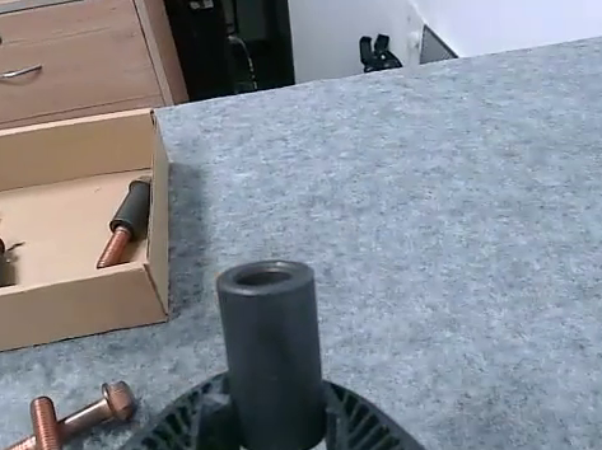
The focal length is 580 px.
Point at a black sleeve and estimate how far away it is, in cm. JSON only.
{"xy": [270, 355], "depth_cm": 11.6}
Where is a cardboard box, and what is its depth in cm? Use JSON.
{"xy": [52, 304], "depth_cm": 27.1}
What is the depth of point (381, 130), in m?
0.362
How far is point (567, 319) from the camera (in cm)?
25.8
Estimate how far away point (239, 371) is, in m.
0.119
